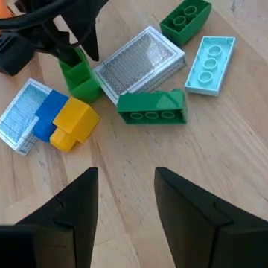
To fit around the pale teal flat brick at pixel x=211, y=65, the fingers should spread 33 mm.
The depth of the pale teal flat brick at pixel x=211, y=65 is 241 mm.
